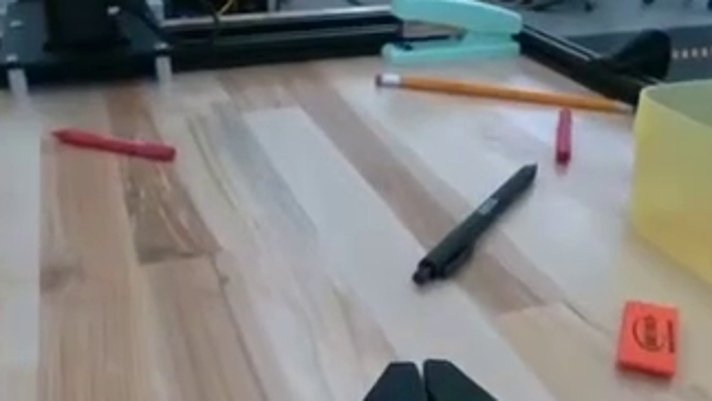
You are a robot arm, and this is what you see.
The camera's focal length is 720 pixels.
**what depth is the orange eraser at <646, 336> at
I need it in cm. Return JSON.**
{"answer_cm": 28.2}

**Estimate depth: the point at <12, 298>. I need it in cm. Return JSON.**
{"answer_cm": 30.0}

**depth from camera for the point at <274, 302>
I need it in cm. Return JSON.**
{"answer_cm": 30.3}

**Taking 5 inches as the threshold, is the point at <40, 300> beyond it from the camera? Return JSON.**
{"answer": true}

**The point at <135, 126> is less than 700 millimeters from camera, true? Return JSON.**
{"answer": true}

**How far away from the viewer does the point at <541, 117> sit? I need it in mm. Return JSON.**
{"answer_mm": 513}

